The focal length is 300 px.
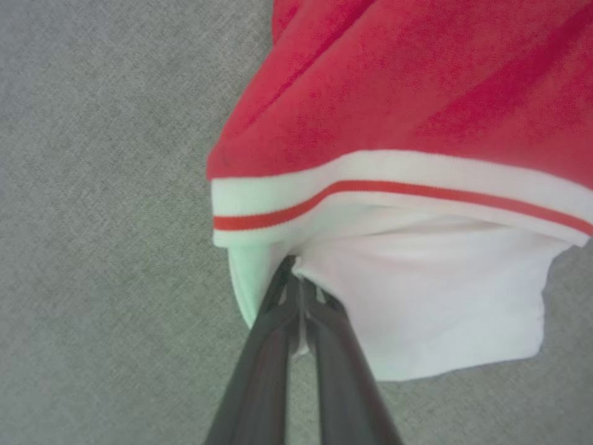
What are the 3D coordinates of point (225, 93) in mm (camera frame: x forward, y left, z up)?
(148, 35, 63)

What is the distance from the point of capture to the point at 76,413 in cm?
18.1

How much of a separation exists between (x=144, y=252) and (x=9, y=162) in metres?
0.11

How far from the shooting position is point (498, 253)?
4.73 inches

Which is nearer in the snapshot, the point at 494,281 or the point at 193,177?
the point at 494,281

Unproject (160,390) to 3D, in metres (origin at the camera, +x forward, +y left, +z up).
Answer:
(0.164, 0.073, -0.090)

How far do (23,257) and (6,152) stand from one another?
2.58 inches

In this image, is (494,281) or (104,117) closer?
(494,281)

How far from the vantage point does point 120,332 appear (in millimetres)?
168

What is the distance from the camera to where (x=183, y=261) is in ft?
0.51

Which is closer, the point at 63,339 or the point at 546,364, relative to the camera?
the point at 546,364

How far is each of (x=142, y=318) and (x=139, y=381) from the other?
36 millimetres

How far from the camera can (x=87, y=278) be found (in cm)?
17.1

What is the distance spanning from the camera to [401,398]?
0.14 meters

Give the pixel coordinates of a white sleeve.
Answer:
(443, 309)

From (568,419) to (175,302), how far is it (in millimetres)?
196

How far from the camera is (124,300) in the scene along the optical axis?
16.6cm

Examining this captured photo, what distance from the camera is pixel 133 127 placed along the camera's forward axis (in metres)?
0.16
